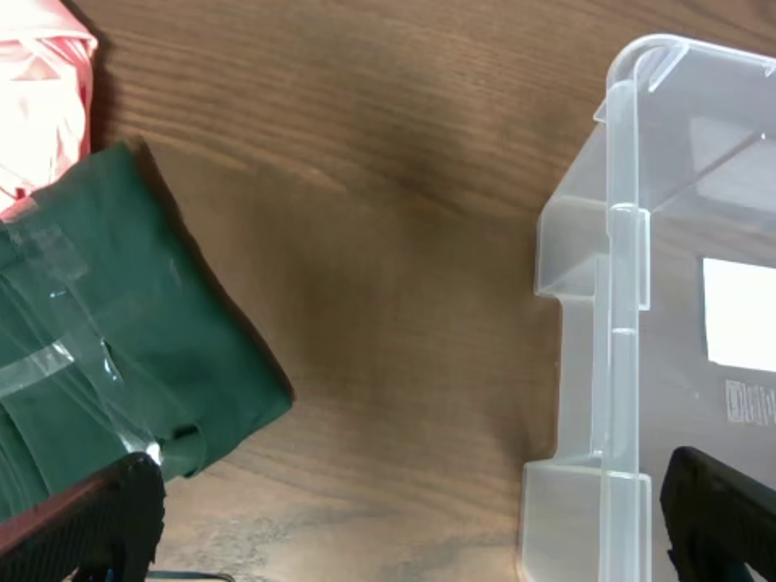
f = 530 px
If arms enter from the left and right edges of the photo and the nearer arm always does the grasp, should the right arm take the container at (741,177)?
yes

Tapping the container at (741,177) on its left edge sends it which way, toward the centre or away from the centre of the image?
away from the centre

